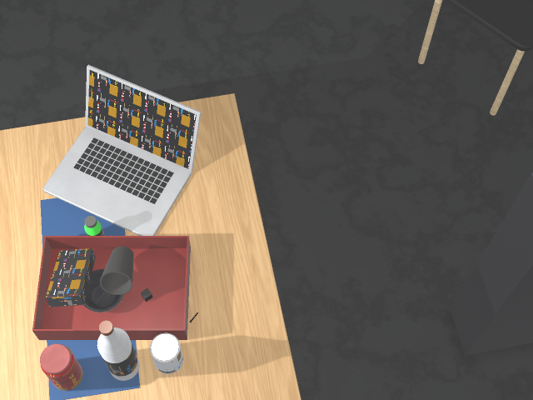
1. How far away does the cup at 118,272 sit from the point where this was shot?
2.11 meters.
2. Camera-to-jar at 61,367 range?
1.99 meters.
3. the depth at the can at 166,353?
2.05 meters.
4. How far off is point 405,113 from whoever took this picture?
3.51 meters.
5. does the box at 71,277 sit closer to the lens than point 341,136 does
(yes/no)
Yes.
